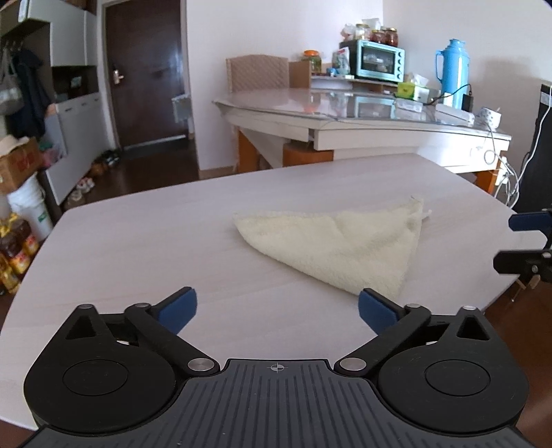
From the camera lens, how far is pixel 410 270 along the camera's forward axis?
9.55 inches

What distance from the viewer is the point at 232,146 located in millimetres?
1931

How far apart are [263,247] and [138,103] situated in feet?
11.441

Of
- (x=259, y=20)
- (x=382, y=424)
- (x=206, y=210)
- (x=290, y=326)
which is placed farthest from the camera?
(x=259, y=20)

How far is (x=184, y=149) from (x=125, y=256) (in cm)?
286.0

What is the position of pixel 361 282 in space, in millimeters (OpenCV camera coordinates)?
(78, 50, 223)

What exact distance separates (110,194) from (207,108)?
1.131 meters

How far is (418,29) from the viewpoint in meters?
1.261

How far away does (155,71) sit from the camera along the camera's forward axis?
2.613 meters

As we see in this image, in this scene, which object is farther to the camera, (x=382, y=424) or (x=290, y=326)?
(x=290, y=326)

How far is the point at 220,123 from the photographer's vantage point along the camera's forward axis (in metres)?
1.808

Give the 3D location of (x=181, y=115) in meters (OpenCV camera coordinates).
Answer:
(-1.064, -1.261, 2.567)

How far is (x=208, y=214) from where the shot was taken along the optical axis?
1.128 feet

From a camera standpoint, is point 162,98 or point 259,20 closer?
point 259,20

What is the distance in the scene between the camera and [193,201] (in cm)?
37.8

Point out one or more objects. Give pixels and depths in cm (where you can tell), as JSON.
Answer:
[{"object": "blue thermos", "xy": [452, 72], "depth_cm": 75.8}, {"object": "teal toaster oven", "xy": [378, 60], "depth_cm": 155.2}, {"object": "cream towel", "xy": [340, 245], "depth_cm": 25.6}, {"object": "pale wooden table", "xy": [138, 241], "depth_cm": 29.4}, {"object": "glass-topped dining table", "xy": [345, 107]}]

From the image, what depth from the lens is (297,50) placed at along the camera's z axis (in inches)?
63.63

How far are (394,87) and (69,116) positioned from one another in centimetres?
289.3
